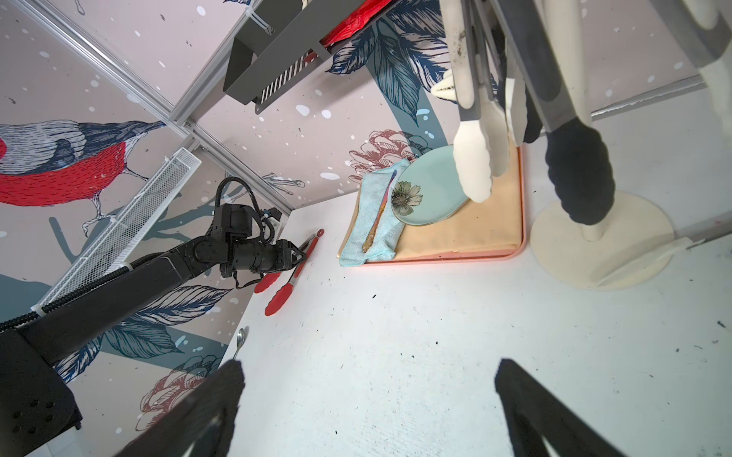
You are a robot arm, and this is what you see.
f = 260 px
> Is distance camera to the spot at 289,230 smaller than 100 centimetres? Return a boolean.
True
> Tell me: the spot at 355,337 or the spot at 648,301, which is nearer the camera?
The spot at 648,301
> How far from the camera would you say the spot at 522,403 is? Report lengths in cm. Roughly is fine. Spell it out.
Eight centimetres
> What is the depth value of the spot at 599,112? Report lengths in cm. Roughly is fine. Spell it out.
Forty-four centimetres
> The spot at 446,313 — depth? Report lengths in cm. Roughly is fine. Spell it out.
Forty centimetres
